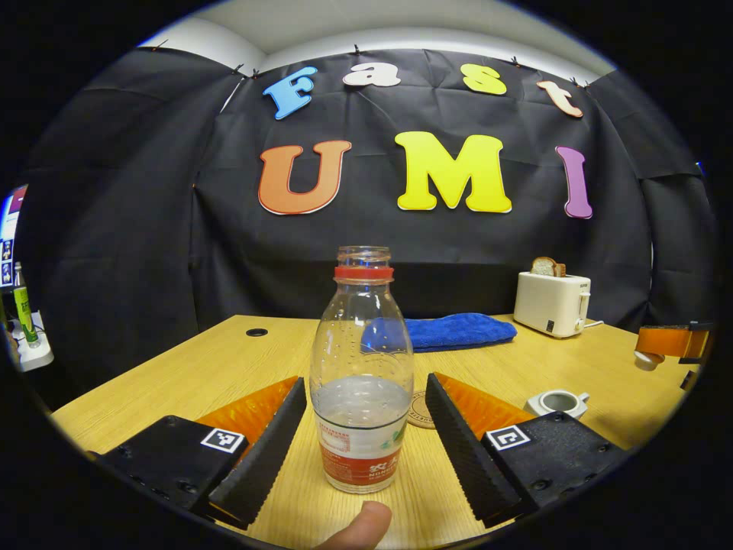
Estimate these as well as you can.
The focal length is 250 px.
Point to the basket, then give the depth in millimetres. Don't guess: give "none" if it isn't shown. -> none
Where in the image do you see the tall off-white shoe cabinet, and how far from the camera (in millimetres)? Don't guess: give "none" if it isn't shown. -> none
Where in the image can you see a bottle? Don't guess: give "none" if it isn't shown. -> 361,374
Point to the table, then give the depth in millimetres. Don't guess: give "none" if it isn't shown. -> 202,374, 287 millimetres
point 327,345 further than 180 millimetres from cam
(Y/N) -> N
